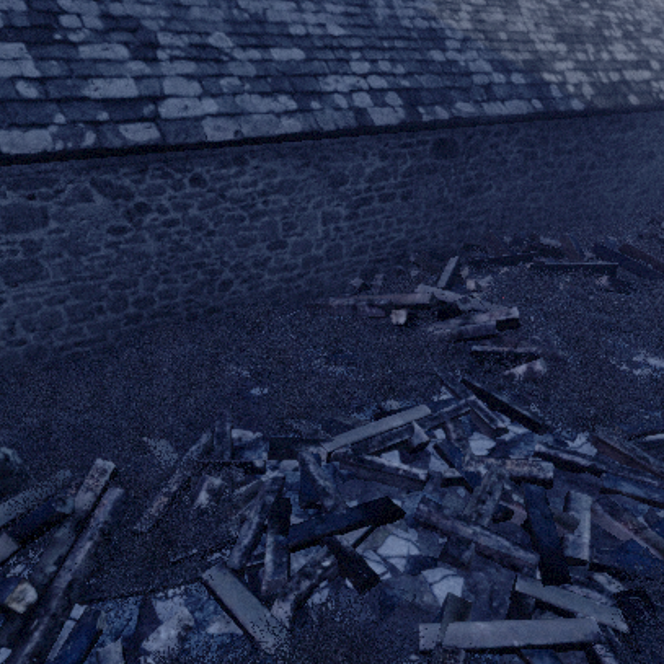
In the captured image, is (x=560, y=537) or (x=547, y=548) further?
(x=560, y=537)

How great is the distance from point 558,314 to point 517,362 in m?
2.02

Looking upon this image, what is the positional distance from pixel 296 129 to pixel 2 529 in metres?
5.93

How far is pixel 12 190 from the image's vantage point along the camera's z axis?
20.5 ft

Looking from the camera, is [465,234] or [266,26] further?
[465,234]

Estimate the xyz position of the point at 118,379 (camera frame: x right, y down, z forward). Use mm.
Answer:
(-2635, 616, 6580)

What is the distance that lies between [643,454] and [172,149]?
6553 mm

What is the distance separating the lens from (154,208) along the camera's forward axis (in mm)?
7134

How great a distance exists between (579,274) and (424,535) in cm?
653

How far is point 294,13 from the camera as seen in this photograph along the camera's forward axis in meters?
8.51

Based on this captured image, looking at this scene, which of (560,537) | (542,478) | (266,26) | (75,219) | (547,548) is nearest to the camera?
(547,548)

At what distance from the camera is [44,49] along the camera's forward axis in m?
6.62

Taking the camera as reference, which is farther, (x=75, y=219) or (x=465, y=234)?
(x=465, y=234)

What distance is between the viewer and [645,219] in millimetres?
12830

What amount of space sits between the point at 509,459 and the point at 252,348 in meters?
3.78

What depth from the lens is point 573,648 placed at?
11.7 ft

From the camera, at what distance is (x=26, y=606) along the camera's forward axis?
3704 millimetres

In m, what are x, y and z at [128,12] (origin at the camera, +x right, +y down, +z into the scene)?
(-2.61, -4.09, 7.30)

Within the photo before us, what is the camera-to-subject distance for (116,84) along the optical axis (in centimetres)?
681

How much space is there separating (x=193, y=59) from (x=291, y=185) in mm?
2001

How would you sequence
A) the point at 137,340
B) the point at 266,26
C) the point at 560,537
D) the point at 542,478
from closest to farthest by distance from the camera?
the point at 560,537
the point at 542,478
the point at 137,340
the point at 266,26

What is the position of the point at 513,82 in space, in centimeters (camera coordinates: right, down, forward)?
(342, -463, 1011)

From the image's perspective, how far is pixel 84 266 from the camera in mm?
6932
